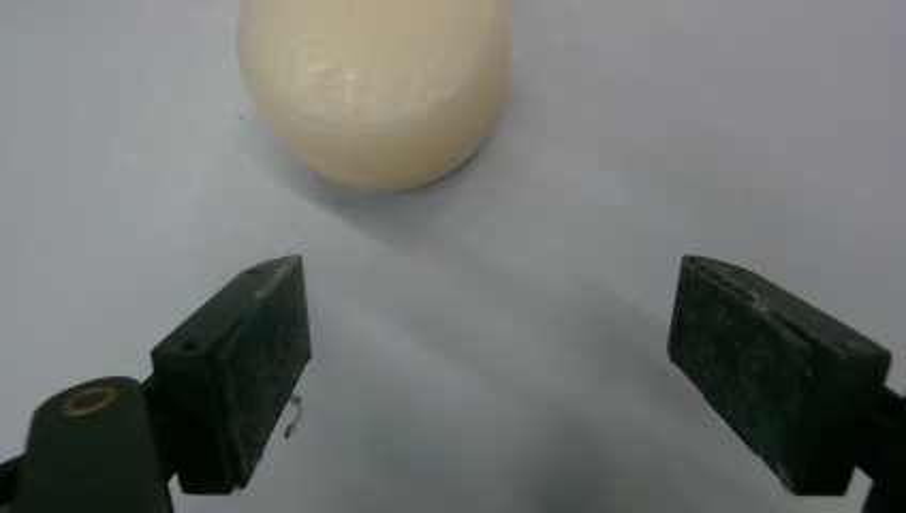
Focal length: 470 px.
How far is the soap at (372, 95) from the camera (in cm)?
10.6
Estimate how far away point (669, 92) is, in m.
0.127
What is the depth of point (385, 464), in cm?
11.7
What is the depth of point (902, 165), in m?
0.117
